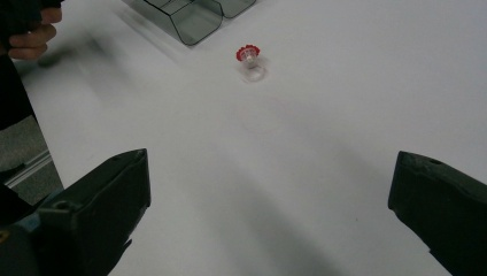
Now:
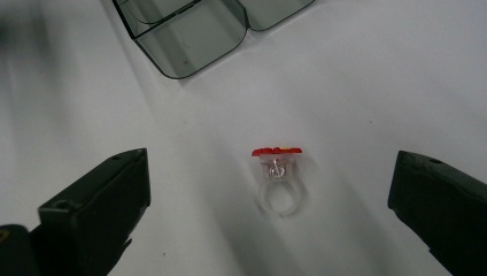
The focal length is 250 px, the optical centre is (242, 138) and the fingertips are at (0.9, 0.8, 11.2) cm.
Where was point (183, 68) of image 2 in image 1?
[190, 39]
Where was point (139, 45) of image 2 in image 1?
[170, 21]
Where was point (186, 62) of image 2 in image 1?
[191, 36]
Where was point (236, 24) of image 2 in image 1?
[214, 15]
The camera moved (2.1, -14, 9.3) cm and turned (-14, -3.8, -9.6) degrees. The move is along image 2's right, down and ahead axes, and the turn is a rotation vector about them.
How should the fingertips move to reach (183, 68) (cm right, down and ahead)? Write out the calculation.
Match in image 1: (190, 39)
Lens distortion: small
Corrected for the turn = (190, 39) rotated by (14, 3.8, 9.6) degrees = (226, -47)
Parallax in y = -47 - 68 = -115 px
Pixels from centre = -47 - 138 = -185 px
Depth = (focal length · move down - pixels from centre · move ahead) / parallax = (250 · (-14) - (-185) · 9.3) / (-115) = (-3500 - (-1720.5)) / (-115) = -1779.5 / (-115) = 15.5 cm
Right of the camera = (x - centre x) · depth / focal length = (183 - 242) · 15.5 / 250 = -3.7 cm
Down from the camera = (y - centre y) · depth / focal length = (68 - 138) · 15.5 / 250 = -4.3 cm
Offset = (right, down, depth) - fingertips = (-3.7, -4.3, 15.5) - (0.9, 0.8, 11.2) = (-4.6, -5.1, 4.3) cm
Would closing now pinch that exact spot? no
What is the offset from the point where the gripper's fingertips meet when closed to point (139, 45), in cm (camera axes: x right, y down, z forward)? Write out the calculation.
Match in image 1: (170, 21)
Lens distortion: small
Corrected for the turn = (170, 21) rotated by (14, 3.8, 9.6) degrees = (206, -73)
Parallax in y = -73 - 45 = -118 px
Pixels from centre = -73 - 138 = -211 px
Depth = (focal length · move down - pixels from centre · move ahead) / parallax = (250 · (-14) - (-211) · 9.3) / (-118) = (-3500 - (-1962.3)) / (-118) = -1537.7 / (-118) = 13.0 cm
Right of the camera = (x - centre x) · depth / focal length = (139 - 242) · 13.0 / 250 = -5.4 cm
Down from the camera = (y - centre y) · depth / focal length = (45 - 138) · 13.0 / 250 = -4.8 cm
Offset = (right, down, depth) - fingertips = (-5.4, -4.8, 13.0) - (0.9, 0.8, 11.2) = (-6.3, -5.6, 1.8) cm
Would closing now pinch that exact spot? no
